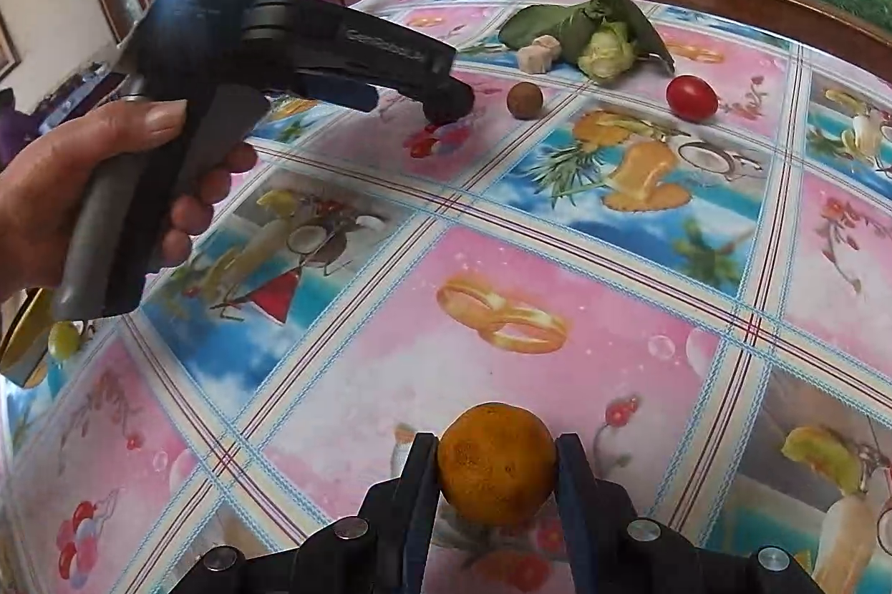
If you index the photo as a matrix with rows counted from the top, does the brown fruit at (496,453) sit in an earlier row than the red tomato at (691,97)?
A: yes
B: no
B
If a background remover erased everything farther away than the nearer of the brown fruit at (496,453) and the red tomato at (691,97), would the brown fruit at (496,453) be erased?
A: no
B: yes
A
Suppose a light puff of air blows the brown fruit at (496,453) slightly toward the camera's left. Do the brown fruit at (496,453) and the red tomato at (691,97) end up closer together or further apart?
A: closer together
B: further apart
B
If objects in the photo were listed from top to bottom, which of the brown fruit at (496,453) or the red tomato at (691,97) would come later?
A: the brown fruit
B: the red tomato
A
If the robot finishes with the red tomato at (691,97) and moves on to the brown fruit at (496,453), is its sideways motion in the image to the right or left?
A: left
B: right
A
